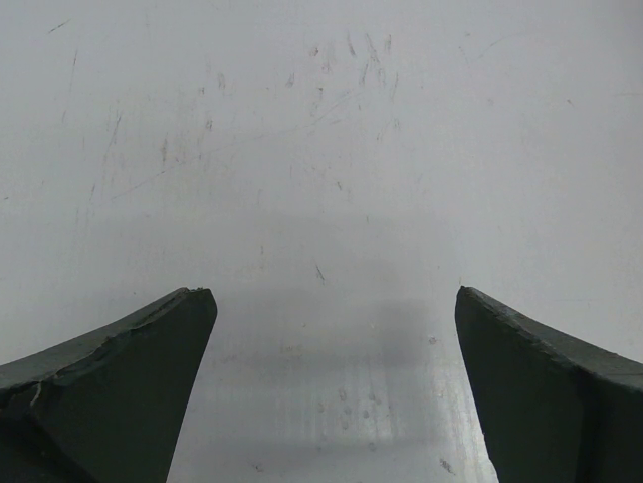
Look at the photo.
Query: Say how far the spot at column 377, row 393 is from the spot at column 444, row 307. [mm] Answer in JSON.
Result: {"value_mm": 49}
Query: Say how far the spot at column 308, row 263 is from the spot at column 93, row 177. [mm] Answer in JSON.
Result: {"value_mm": 120}
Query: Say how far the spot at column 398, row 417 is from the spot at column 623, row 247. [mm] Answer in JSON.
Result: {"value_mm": 134}
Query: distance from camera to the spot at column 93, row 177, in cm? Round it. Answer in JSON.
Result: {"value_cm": 23}
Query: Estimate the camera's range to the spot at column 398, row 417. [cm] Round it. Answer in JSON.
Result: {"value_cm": 18}
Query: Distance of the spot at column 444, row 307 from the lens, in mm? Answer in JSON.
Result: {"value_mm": 197}
